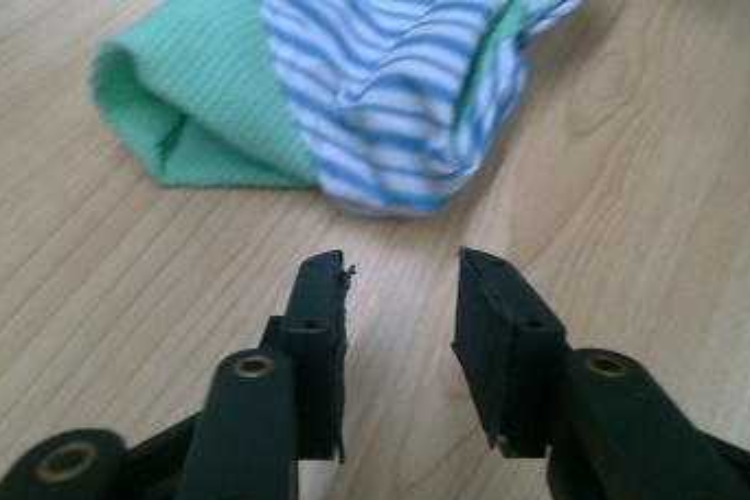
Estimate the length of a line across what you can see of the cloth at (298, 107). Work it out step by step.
True size ~ 13.2 cm
Edges: (99, 107), (512, 107)
Size in the image = 512 - 99 = 413 px
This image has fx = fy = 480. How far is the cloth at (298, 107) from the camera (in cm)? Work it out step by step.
Depth = focal length * true size / size in the image = 480 * 13.2 / 413 = 15.3 cm
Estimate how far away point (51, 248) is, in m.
0.152
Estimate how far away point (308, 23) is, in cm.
15.0
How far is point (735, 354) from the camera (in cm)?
13.1
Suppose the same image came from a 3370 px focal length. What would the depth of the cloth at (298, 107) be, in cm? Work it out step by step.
Depth = focal length * true size / size in the image = 3370 * 13.2 / 413 = 107.7 cm
